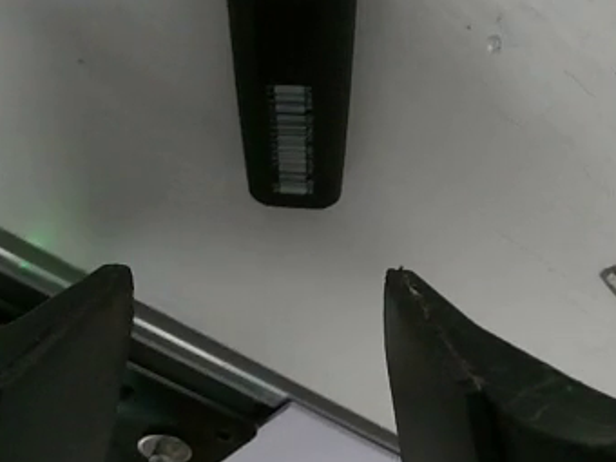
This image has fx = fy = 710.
What's the depth to the marker located at (290, 33), in centimetres? Tell me briefly. Maybe 14.6 centimeters.
Compute the depth of the surface at (508, 225) in camera coordinates. I need it in centimetres. Tell me briefly. Approximately 19.3 centimeters.
What's the distance from my viewpoint to the surface at (562, 189), in centimetres? Tell me briefly. 18.3 centimeters.
Is the camera more than 40 centimeters away from the surface at (482, 149)? True or false? false
How far back from the lens is the surface at (120, 348), in centimetres? Tell me briefly. Looks like 14.0 centimeters.
